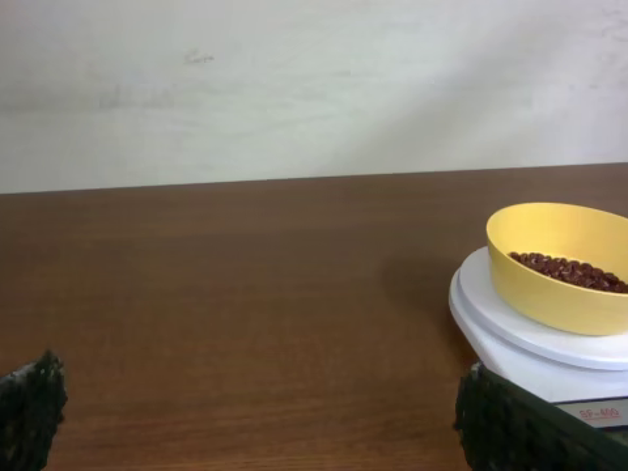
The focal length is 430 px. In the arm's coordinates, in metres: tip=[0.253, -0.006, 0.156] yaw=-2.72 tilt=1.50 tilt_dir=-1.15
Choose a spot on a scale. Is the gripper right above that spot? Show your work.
Scale: pixel (611, 377)
Spot straight below the gripper: below the image
Offset right in the image ~ 0.217 m
Offset up in the image ~ 0.124 m
Image right, in the arm's axes = (cos(yaw), sin(yaw)) = (cos(-2.72), sin(-2.72)) = (-0.912, -0.409)
Image up, in the arm's axes = (-sin(yaw), cos(yaw)) = (0.409, -0.912)
Move = offset right * image right + offset up * image up = 0.217 * (-0.912, -0.409) + 0.124 * (0.409, -0.912) = (-0.147, -0.202) m
Target = tip + move = (0.253, -0.006) + (-0.147, -0.202) = (0.106, -0.208) m
Length of the move = sqrt((-0.147)**2 + (-0.202)**2) = 0.250 m
Lined up (within 0.02 m)? 0.250 >= 0.02, so no
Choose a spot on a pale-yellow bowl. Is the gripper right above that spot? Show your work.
Pale-yellow bowl: pixel (585, 234)
Spot straight below the gripper: below the image
Offset right in the image ~ 0.253 m
Offset up in the image ~ 0.230 m
Image right, in the arm's axes = (cos(yaw), sin(yaw)) = (cos(-2.72), sin(-2.72)) = (-0.912, -0.409)
Image up, in the arm's axes = (-sin(yaw), cos(yaw)) = (0.409, -0.912)
Move = offset right * image right + offset up * image up = 0.253 * (-0.912, -0.409) + 0.230 * (0.409, -0.912) = (-0.137, -0.313) m
Target = tip + move = (0.253, -0.006) + (-0.137, -0.313) = (0.116, -0.319) m
Length of the move = sqrt((-0.137)**2 + (-0.313)**2) = 0.342 m
Lined up (within 0.02 m)? 0.342 >= 0.02, so no
